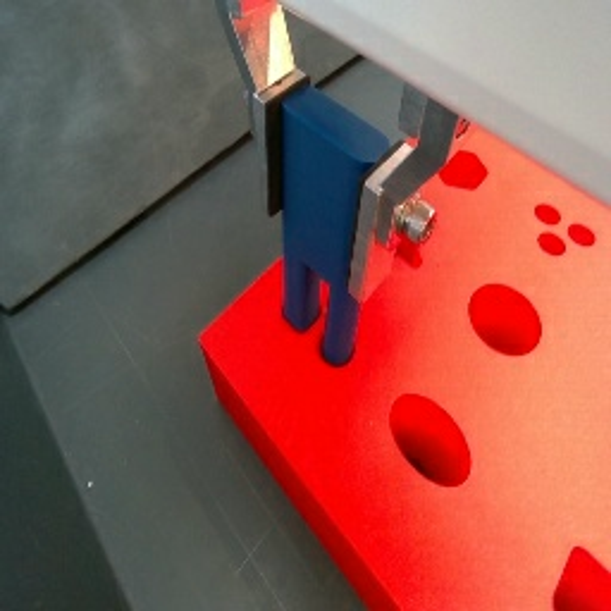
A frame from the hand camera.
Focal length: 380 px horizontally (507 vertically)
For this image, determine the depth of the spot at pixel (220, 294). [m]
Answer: Around 0.27 m.
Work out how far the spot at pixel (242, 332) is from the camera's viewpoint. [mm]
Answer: Roughly 194 mm.
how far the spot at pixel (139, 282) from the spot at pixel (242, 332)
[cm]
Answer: Straight line: 13 cm.
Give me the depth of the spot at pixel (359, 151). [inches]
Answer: I'd estimate 5 in.
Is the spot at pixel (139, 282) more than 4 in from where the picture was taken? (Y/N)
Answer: Y
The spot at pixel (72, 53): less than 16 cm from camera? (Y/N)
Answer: N
